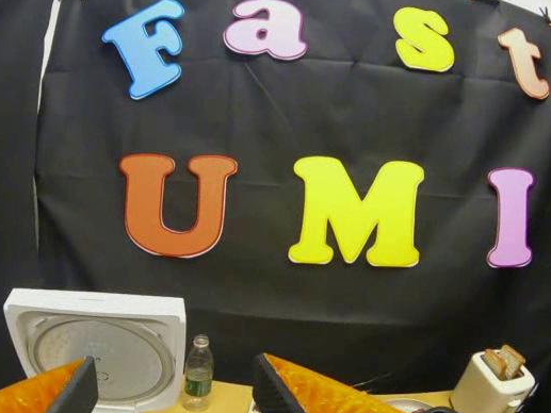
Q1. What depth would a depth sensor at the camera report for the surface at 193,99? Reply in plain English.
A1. It's 82.2 cm away.

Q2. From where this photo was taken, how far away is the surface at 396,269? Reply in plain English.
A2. Looks like 80.4 cm.

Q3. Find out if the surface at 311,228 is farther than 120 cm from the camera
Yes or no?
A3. No.

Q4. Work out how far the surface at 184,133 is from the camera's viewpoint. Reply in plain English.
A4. Somewhere near 83.0 cm.

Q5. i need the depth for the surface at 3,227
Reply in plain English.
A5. Looks like 67.9 cm.

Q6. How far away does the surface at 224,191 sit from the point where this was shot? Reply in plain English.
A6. Its depth is about 83.2 cm.

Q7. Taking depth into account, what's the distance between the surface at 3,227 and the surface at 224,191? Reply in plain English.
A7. Around 60.4 cm.

